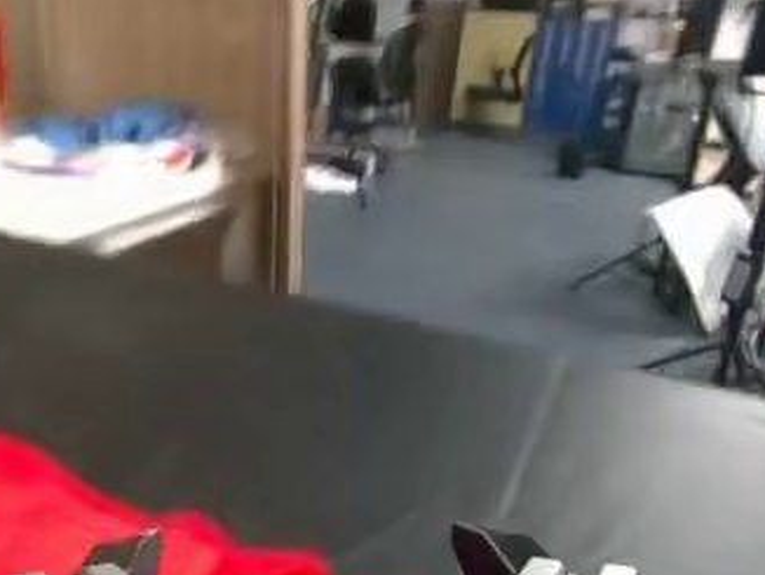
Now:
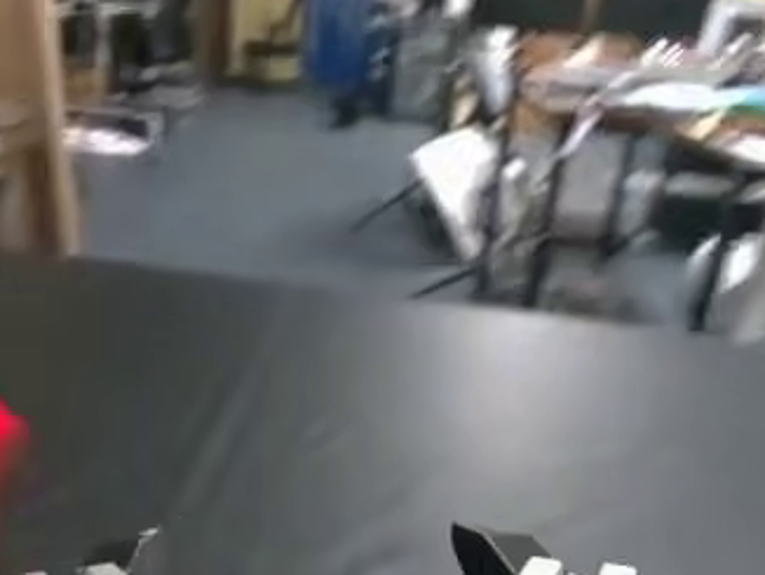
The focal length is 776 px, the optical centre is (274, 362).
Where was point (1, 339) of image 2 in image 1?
[234, 386]
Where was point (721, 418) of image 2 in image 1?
out of view
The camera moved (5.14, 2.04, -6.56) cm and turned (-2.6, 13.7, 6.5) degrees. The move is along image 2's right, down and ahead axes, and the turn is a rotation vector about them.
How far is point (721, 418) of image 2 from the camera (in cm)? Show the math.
Same point in image 1: out of view, so can't triangulate
Estimated depth ≈ 56.4 cm
